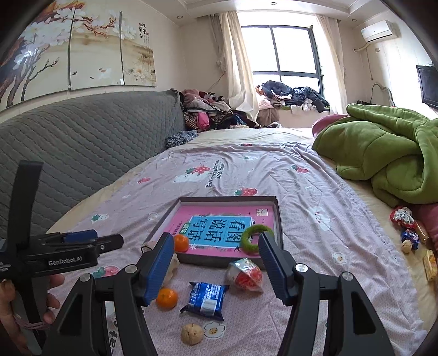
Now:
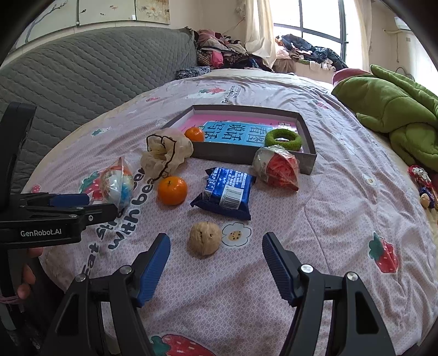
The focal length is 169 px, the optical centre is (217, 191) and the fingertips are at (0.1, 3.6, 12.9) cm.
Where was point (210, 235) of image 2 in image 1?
[194, 334]
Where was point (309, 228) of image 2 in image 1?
[270, 321]
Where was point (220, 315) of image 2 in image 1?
out of view
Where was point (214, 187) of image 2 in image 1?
[195, 301]
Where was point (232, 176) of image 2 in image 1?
[209, 289]
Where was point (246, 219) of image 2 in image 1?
[221, 320]
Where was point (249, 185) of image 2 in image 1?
[222, 295]
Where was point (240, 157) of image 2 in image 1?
[218, 262]
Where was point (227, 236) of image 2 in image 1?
[208, 331]
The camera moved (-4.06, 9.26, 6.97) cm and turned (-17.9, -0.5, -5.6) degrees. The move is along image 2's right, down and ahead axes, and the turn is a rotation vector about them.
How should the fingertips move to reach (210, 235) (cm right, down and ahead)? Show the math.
Same point in image 1: (194, 334)
Lens distortion: too large to triangulate
Depth by eye: about 15.7 cm
Right of the camera = (x - centre x) * depth / focal length = (210 - 217) * 15.7 / 169 = -0.7 cm
Down from the camera = (y - centre y) * depth / focal length = (235 - 191) * 15.7 / 169 = 4.1 cm
From the fingertips = (right, down, depth) - fingertips = (-0.7, 4.1, 15.7) - (0.1, 3.6, 12.9) = (-0.8, 0.5, 2.8) cm
Between the fingers? no
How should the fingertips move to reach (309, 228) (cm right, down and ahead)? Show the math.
Same point in image 1: (270, 321)
Lens distortion: large, but it has little effect on this depth
Without the rotation = (270, 321) rotated by (17.9, 0.5, 5.6) degrees = (254, 255)
Shift in x = 254 - 309 = -55 px
Pixels from centre = 254 - 217 = 37 px
Depth = (focal length * move right - pixels from centre * move ahead) / shift = (169 * (-4.06) - 37 * 6.97) / (-55) = (-686.14 - 257.89) / (-55) = -944.03 / (-55) = 17.2 cm
Right of the camera: about 10.8 cm
Down from the camera: about 4.3 cm
From the fingertips = (right, down, depth) - fingertips = (10.8, 4.3, 17.2) - (0.1, 3.6, 12.9) = (10.7, 0.7, 4.3) cm
Between the fingers? no
